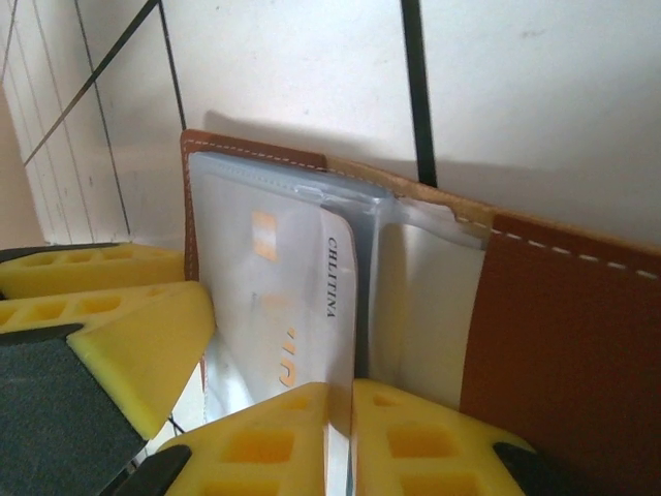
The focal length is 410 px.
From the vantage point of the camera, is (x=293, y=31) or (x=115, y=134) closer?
(x=293, y=31)

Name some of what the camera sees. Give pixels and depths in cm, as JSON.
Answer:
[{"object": "top card", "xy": [294, 300], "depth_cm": 9.3}]

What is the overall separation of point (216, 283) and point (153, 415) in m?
0.039

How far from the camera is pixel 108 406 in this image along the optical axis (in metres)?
0.096

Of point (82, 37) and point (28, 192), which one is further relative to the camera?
point (28, 192)

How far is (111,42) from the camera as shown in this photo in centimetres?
17.9

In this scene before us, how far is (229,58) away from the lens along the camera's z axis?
11.1 centimetres

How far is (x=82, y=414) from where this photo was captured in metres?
0.094

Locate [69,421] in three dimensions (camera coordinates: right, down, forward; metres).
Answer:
(-0.060, 0.039, 0.093)

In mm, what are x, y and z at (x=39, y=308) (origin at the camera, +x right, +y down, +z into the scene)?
(-74, 14, 102)

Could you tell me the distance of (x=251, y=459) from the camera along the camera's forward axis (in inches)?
2.79

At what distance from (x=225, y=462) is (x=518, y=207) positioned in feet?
0.191

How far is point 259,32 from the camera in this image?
99 millimetres

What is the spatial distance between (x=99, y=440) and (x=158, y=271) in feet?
0.185

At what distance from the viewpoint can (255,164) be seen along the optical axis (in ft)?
0.320

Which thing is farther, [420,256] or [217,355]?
[217,355]

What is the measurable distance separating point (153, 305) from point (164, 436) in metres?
0.207

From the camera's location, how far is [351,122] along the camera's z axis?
83mm
